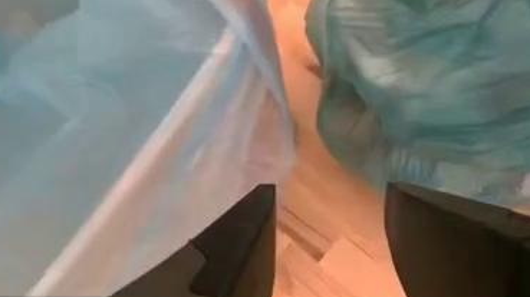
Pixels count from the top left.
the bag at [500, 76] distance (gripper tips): 18.4 centimetres
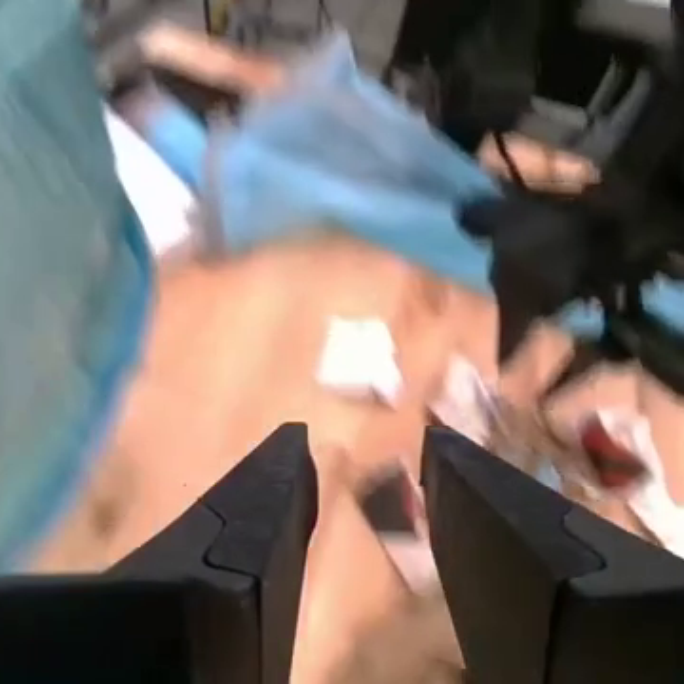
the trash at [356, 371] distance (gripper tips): 39.2 centimetres
